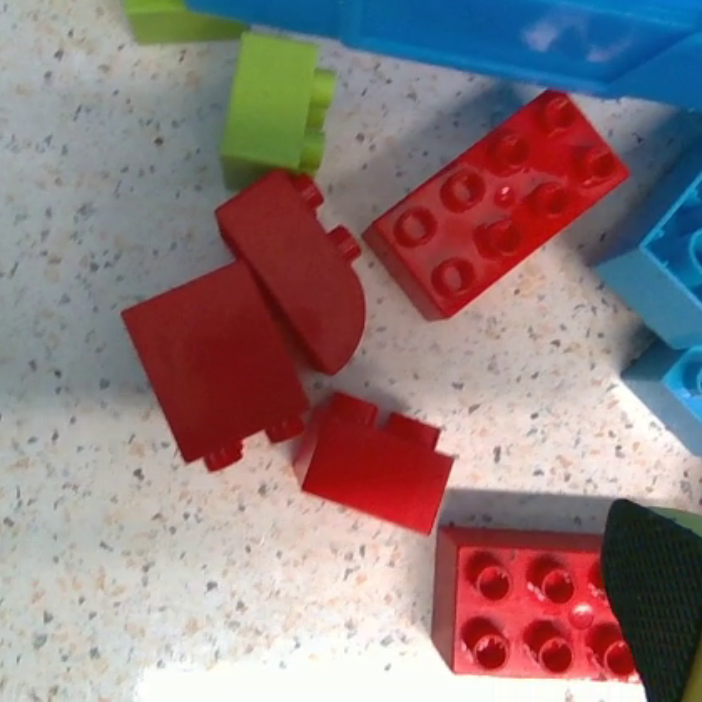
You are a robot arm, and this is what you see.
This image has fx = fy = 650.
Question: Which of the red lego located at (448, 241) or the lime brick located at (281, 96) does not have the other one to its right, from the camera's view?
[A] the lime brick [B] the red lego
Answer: [B]

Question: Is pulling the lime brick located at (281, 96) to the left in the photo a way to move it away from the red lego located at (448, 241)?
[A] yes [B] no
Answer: [A]

